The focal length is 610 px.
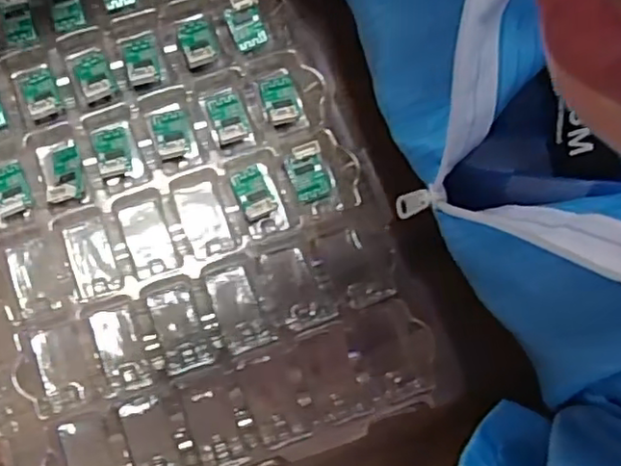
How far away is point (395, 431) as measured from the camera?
31.2 cm

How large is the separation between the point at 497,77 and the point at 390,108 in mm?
69

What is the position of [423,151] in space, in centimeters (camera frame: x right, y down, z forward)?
(4.5, -3.5, 28.1)

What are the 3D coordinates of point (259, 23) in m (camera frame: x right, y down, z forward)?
(-0.029, -0.113, 0.329)

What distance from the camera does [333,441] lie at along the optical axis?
283 mm

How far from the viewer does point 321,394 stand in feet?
0.997

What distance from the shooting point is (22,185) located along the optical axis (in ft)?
0.924

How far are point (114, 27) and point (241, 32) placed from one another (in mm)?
68

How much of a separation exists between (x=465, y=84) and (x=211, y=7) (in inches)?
6.13

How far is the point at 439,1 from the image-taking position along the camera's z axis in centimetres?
25.5

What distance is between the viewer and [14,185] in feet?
0.921

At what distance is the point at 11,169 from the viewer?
282 mm

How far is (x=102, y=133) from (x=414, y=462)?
0.221 meters

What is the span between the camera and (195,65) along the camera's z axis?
1.028 feet

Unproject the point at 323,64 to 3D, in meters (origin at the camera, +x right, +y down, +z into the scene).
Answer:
(0.004, -0.092, 0.340)

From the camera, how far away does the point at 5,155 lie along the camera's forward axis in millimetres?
285

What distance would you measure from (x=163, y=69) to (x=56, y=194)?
0.086m
